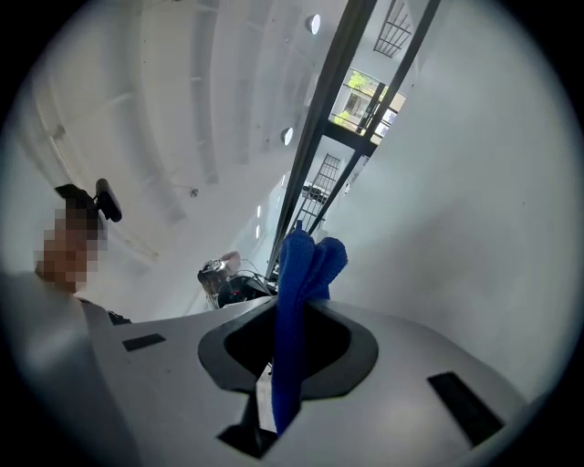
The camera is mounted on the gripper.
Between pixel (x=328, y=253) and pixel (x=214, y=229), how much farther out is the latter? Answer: about 3.27 metres
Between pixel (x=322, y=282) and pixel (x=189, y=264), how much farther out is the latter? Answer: about 2.67 metres
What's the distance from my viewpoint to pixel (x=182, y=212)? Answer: about 2.77 metres
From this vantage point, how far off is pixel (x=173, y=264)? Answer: about 2.48 metres
